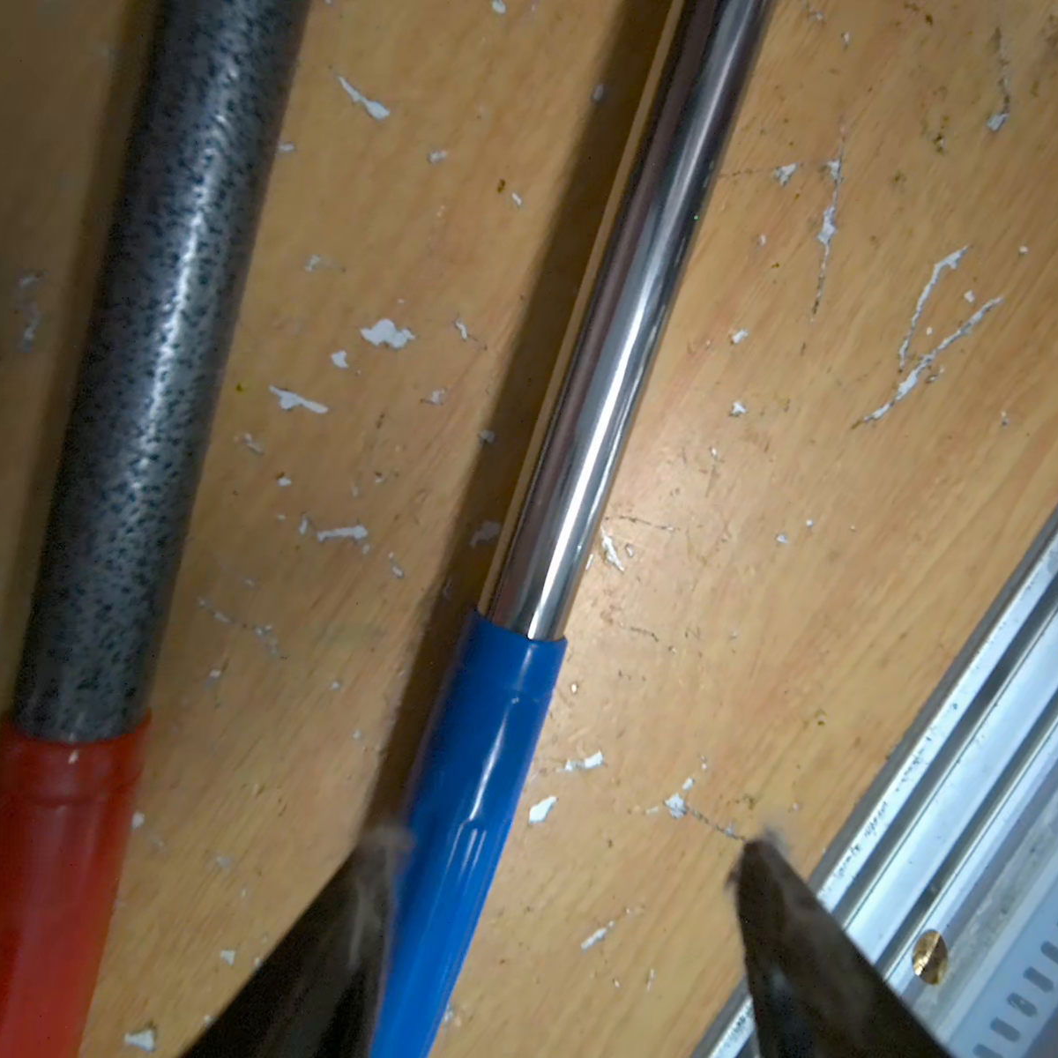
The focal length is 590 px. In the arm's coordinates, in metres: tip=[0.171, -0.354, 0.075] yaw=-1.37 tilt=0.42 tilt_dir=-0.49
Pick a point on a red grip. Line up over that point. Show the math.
Red grip: pixel (40, 883)
Spot straight below the gripper: (491, 734)
Error right in the image ≈ -0.089 m
Error up in the image ≈ -0.015 m
Image right, in the arm's axes = (cos(yaw), sin(yaw)) = (cos(-1.37), sin(-1.37)) = (0.199, -0.980)
Image up, in the arm's axes = (-sin(yaw), cos(yaw)) = (0.980, 0.199)
Move = error right * image right + error up * image up = -0.089 * (0.199, -0.980) + (-0.015) * (0.980, 0.199) = (-0.032, 0.084) m
Target = tip + move = (0.171, -0.354) + (-0.032, 0.084) = (0.139, -0.270) m
Length of the move = sqrt((-0.032)^2 + 0.084^2) = 0.090 m
Lined up already (within 0.02 m)? 0.090 >= 0.02, so no
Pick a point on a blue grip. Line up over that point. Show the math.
Blue grip: pixel (498, 689)
Spot straight below the gripper: (491, 734)
Error right in the image ≈ 0.002 m
Error up in the image ≈ 0.010 m
Image right, in the arm's axes = (cos(yaw), sin(yaw)) = (cos(-1.37), sin(-1.37)) = (0.199, -0.980)
Image up, in the arm's axes = (-sin(yaw), cos(yaw)) = (0.980, 0.199)
Move = error right * image right + error up * image up = 0.002 * (0.199, -0.980) + 0.010 * (0.980, 0.199) = (0.010, 0.000) m
Target = tip + move = (0.171, -0.354) + (0.010, 0.000) = (0.181, -0.354) m
Length of the move = sqrt(0.010^2 + 0.000^2) = 0.010 m
Lined up already (within 0.02 m)? 0.010 < 0.02, so yes
